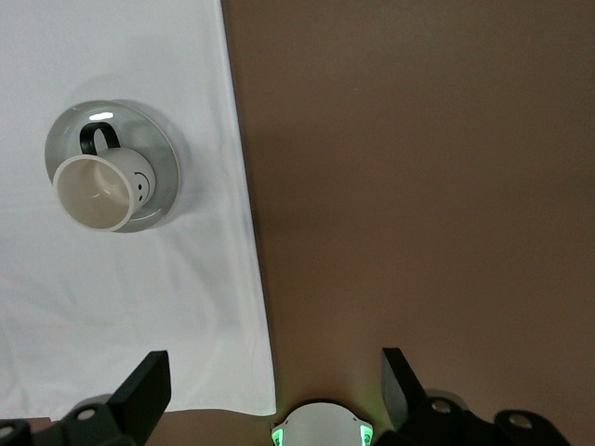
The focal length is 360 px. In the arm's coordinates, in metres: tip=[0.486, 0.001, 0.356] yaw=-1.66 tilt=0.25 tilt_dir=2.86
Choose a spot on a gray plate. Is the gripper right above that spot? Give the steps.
Gray plate: pixel (139, 134)
Going straight down, the gripper lands at: (301, 176)
Error right in the picture ≈ -0.216 m
Error up in the picture ≈ 0.060 m
Picture right, in the arm's axes = (cos(yaw), sin(yaw)) = (cos(-1.66), sin(-1.66)) = (-0.089, -0.996)
Picture up, in the arm's axes = (-sin(yaw), cos(yaw)) = (0.996, -0.089)
Move = error right × picture right + error up × picture up = -0.216 × (-0.089, -0.996) + 0.060 × (0.996, -0.089) = (0.079, 0.210) m
New position = tip + move = (0.486, 0.001) + (0.079, 0.210) = (0.565, 0.211) m
Distance to move = √(0.079² + 0.210²) = 0.224 m
Lined up (within 0.02 m)? 0.224 ≥ 0.02, so no
